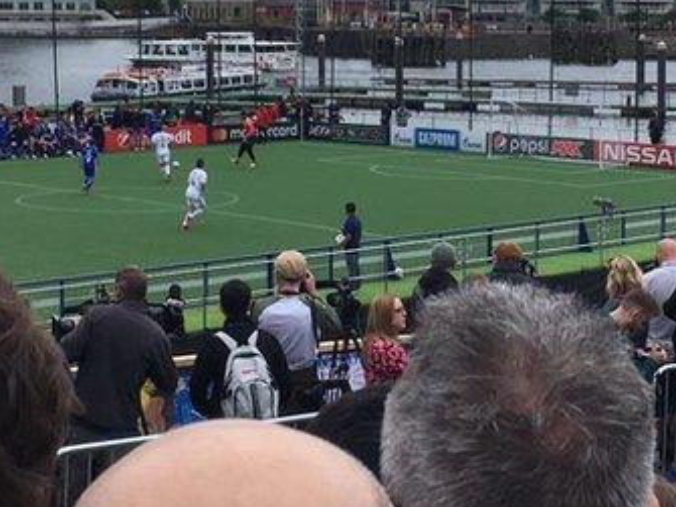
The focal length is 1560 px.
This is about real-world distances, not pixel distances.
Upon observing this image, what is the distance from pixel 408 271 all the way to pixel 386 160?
86.6 ft

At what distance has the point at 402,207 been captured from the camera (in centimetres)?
4072

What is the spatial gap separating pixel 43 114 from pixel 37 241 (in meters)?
30.4

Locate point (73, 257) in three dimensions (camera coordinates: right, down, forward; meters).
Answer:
(-5.49, 0.08, 32.47)

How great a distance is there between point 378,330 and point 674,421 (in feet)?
9.05

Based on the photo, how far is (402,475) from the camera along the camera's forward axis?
265cm

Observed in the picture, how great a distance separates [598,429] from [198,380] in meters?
9.49

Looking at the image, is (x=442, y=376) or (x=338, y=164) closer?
(x=442, y=376)

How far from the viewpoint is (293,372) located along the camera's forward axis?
12.8 m

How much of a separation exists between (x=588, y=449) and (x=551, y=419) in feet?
0.26

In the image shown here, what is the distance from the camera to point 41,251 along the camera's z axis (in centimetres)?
3332

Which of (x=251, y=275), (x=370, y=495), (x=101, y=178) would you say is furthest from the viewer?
(x=101, y=178)

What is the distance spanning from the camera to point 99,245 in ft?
112

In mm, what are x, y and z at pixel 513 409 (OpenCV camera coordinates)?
(291, 257, 2592)

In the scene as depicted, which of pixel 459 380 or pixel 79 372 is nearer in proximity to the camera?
pixel 459 380

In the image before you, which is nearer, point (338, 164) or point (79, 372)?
point (79, 372)

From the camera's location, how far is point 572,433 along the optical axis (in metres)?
2.57

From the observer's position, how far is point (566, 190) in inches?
1739

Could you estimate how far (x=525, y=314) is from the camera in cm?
279

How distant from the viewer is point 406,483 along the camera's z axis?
2628 mm

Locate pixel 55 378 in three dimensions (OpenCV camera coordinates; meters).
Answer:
(-0.64, 0.29, 3.58)

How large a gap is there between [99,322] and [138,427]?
77 centimetres

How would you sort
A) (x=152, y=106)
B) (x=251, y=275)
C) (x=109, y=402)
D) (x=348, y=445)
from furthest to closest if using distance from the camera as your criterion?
(x=152, y=106)
(x=251, y=275)
(x=109, y=402)
(x=348, y=445)
